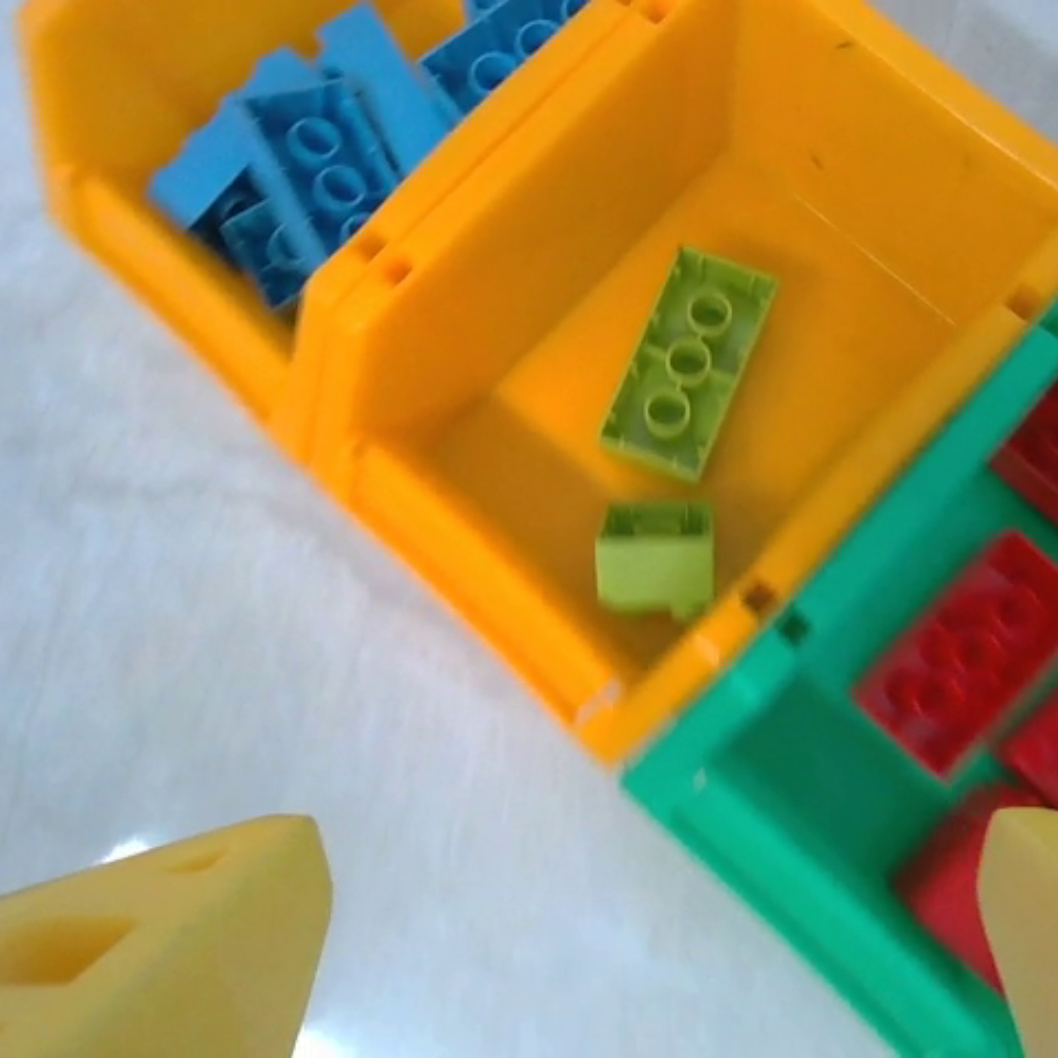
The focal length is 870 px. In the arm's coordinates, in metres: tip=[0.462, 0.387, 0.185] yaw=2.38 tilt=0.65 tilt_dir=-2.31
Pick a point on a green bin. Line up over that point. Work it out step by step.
Green bin: pixel (779, 772)
Spot straight below the gripper: (659, 769)
Gap right in the image: about 0.034 m
Gap up in the image: about -0.005 m
Image right, in the arm's axes = (cos(yaw), sin(yaw)) = (cos(2.38), sin(2.38)) = (-0.724, 0.690)
Image up, in the arm's axes = (-sin(yaw), cos(yaw)) = (-0.690, -0.724)
Move = gap right * image right + gap up * image up = 0.034 * (-0.724, 0.690) + (-0.005) * (-0.690, -0.724) = (-0.021, 0.027) m
Target = tip + move = (0.462, 0.387) + (-0.021, 0.027) = (0.441, 0.414) m
Length of the move = sqrt((-0.021)^2 + 0.027^2) = 0.034 m
Lined up to begin with (within 0.02 m)? 0.034 >= 0.02, so no
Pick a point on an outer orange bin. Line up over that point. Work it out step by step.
Outer orange bin: pixel (80, 122)
Spot straight below the gripper: (659, 769)
Gap right in the image: about -0.161 m
Gap up in the image: about 0.178 m
Image right, in the arm's axes = (cos(yaw), sin(yaw)) = (cos(2.38), sin(2.38)) = (-0.724, 0.690)
Image up, in the arm's axes = (-sin(yaw), cos(yaw)) = (-0.690, -0.724)
Move = gap right * image right + gap up * image up = -0.161 * (-0.724, 0.690) + 0.178 * (-0.690, -0.724) = (-0.006, -0.240) m
Target = tip + move = (0.462, 0.387) + (-0.006, -0.240) = (0.456, 0.147) m
Length of the move = sqrt((-0.006)^2 + (-0.240)^2) = 0.240 m
Lined up to begin with (within 0.02 m)? 0.240 >= 0.02, so no
